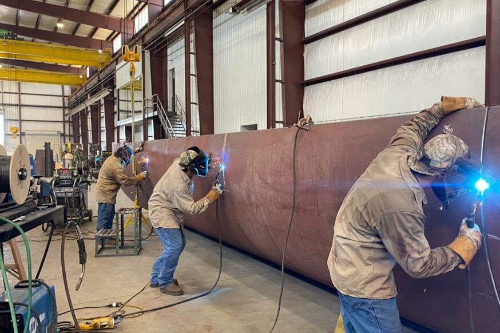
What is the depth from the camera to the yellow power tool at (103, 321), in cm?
351.0
